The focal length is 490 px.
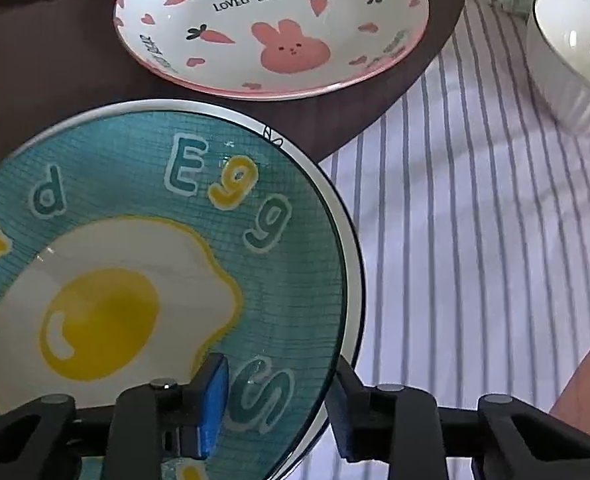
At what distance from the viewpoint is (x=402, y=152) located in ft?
0.84

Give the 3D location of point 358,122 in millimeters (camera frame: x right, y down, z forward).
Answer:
(36, -65, 264)

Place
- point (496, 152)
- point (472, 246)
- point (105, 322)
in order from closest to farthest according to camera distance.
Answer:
point (105, 322)
point (472, 246)
point (496, 152)

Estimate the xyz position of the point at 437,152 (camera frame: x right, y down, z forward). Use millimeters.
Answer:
(78, -48, 257)

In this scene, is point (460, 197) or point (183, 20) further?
point (183, 20)

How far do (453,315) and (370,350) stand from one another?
4.2 cm

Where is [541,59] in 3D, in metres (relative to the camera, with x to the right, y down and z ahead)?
(0.136, -0.099, 0.232)

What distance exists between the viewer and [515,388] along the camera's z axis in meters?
0.20

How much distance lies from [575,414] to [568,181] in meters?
0.13

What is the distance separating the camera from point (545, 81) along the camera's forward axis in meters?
0.24

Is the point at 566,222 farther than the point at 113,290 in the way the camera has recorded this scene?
Yes

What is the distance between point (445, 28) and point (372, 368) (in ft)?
0.80

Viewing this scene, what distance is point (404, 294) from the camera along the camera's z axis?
0.712 feet

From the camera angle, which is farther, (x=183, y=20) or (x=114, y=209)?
(x=183, y=20)

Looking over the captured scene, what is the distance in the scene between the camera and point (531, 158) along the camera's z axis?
257 millimetres

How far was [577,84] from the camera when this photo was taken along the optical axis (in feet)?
0.70

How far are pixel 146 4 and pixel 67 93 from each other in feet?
0.27

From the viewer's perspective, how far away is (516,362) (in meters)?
0.20

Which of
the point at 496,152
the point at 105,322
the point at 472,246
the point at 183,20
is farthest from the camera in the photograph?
the point at 183,20

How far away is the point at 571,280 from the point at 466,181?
0.08 metres

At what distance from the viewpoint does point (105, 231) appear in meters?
0.18

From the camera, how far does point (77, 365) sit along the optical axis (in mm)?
166

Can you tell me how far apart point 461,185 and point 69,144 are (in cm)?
18.9
